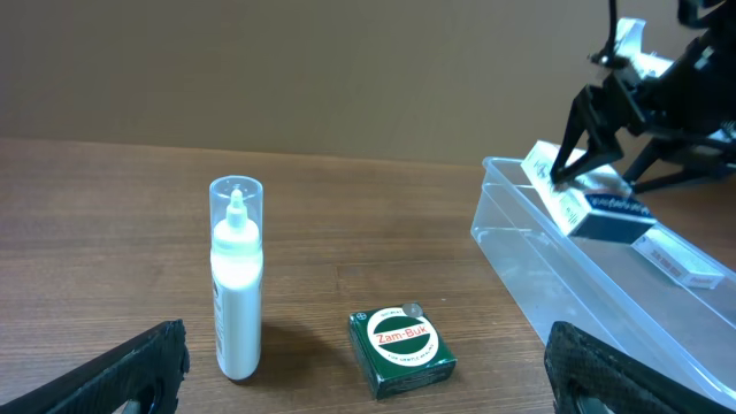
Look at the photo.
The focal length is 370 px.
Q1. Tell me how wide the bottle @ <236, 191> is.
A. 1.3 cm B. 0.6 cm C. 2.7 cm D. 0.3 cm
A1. C

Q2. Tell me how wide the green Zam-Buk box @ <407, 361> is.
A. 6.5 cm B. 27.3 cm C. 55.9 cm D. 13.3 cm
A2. A

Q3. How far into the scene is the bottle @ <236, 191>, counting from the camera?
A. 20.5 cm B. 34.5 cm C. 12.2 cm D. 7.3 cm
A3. A

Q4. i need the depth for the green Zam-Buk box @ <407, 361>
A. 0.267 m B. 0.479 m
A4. A

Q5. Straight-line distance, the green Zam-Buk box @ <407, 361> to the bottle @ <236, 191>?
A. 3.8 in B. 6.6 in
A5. B

